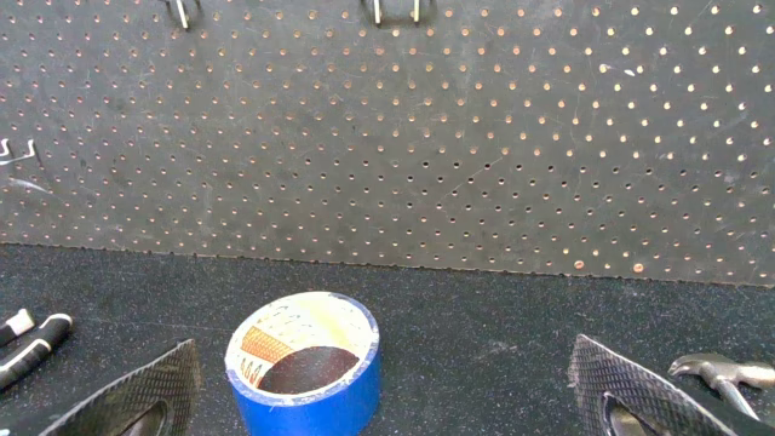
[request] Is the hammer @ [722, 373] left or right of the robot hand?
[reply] Right
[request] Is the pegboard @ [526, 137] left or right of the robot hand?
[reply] Right
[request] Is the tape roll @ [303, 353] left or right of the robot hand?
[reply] Left
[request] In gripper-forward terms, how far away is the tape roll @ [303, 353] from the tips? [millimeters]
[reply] 136 millimeters
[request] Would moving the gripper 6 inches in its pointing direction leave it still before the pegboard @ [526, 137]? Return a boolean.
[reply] True
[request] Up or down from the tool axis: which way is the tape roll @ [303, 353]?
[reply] Down
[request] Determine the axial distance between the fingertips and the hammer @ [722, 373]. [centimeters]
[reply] 11.1 centimeters
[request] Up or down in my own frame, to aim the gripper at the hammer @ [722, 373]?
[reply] Down
